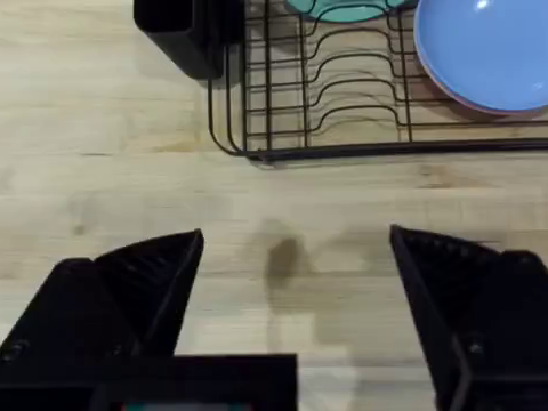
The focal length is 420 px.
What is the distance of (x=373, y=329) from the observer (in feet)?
1.38

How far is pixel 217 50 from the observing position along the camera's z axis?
1.354ft

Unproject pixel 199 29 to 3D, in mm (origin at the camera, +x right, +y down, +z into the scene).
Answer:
(-63, -150, 355)

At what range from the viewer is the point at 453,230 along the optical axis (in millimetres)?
428

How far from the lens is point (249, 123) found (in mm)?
464

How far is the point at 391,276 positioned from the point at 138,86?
350 millimetres

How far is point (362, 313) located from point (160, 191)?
9.87 inches

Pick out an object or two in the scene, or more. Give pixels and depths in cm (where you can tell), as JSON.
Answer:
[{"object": "black wire rack", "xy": [400, 130]}, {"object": "light-blue plate", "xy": [508, 51], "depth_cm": 40.8}, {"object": "black utensil holder", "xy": [188, 33], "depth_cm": 34.6}]

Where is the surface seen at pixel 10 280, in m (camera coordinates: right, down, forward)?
(-0.282, 0.080, 0.459)

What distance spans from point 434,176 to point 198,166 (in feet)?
0.84

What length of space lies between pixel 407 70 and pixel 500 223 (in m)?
0.19

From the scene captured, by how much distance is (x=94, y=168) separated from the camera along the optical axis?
47.1 centimetres

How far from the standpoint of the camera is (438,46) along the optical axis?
41.5 centimetres

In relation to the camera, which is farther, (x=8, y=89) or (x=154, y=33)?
(x=8, y=89)

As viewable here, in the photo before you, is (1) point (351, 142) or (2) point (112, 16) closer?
(1) point (351, 142)

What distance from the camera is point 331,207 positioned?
443 millimetres

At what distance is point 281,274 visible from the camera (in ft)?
1.43

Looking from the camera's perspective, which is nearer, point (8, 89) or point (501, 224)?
point (501, 224)
